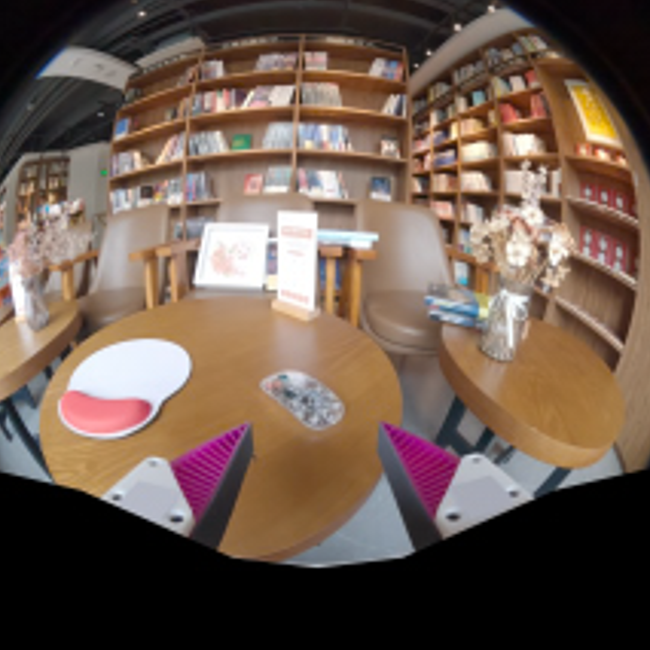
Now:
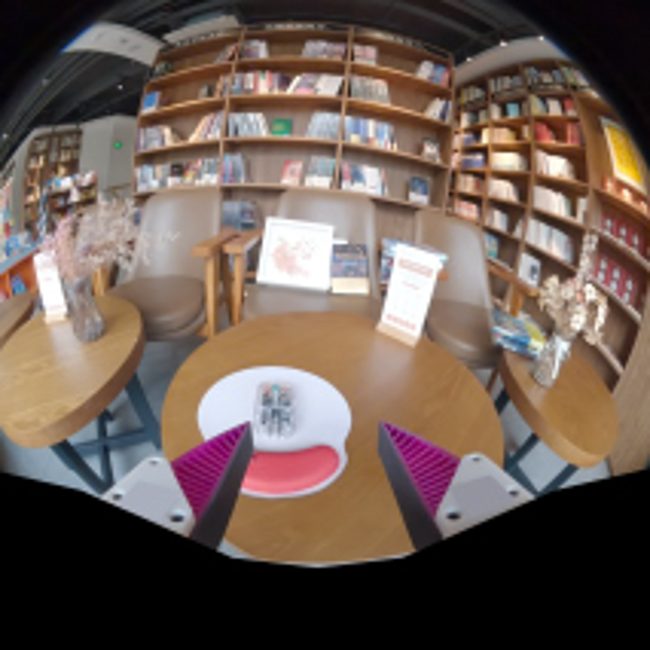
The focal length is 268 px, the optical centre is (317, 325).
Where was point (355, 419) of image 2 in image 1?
[190, 382]
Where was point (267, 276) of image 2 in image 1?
[204, 278]
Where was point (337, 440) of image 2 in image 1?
[156, 397]
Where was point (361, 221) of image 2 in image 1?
hidden
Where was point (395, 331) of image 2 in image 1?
[288, 306]
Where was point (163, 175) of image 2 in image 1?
[134, 198]
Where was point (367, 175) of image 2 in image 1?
[324, 179]
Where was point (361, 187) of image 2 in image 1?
[318, 192]
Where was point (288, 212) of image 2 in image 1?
[227, 216]
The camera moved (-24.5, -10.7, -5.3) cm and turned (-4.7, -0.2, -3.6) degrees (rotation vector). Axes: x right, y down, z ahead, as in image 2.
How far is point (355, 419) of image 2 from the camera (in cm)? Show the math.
In image 1: (190, 382)
Lens distortion: too large to triangulate
Estimated depth ≈ 40.4 cm
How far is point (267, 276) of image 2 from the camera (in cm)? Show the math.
In image 1: (204, 278)
Lens distortion: too large to triangulate
Estimated depth ≈ 107.3 cm
